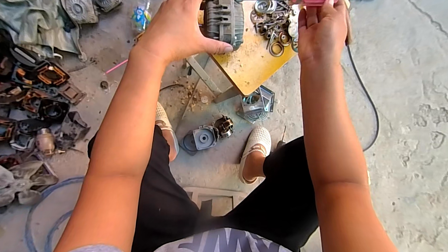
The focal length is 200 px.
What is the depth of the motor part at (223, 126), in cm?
85.3
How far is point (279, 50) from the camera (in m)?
0.43
